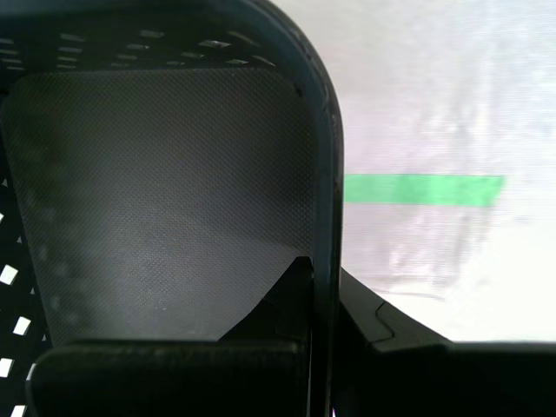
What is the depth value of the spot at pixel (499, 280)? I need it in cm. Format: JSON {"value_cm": 21.4}
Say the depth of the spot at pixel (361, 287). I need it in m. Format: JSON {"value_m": 0.083}
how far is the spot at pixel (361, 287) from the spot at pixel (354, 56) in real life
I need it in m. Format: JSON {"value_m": 0.173}
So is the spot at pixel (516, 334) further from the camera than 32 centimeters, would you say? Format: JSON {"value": false}
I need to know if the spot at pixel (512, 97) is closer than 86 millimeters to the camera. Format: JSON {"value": false}
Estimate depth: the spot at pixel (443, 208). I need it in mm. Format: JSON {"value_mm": 214}
